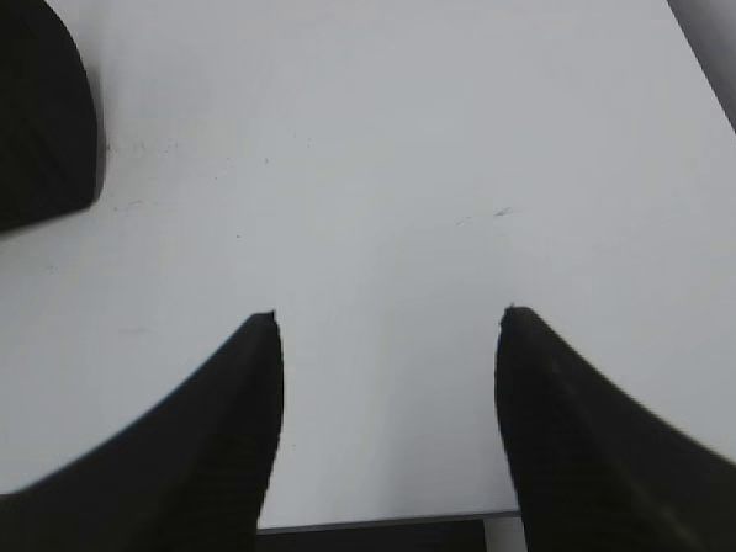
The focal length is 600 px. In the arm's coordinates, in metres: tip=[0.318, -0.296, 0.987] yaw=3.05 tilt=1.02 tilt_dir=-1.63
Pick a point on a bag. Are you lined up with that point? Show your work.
Bag: at (43, 122)
Spot straight below the gripper: (407, 522)
Offset right in the image: about -0.206 m
Offset up in the image: about 0.209 m
Image right, in the arm's axes = (cos(yaw), sin(yaw)) = (cos(3.05), sin(3.05)) = (-0.996, 0.091)
Image up, in the arm's axes = (-sin(yaw), cos(yaw)) = (-0.091, -0.996)
Move = offset right * image right + offset up * image up = -0.206 * (-0.996, 0.091) + 0.209 * (-0.091, -0.996) = (0.186, -0.227) m
New position = tip + move = (0.318, -0.296) + (0.186, -0.227) = (0.504, -0.523) m
Length of the move = sqrt(0.186^2 + (-0.227)^2) = 0.293 m
Lined up (within 0.02 m)? 0.293 >= 0.02, so no
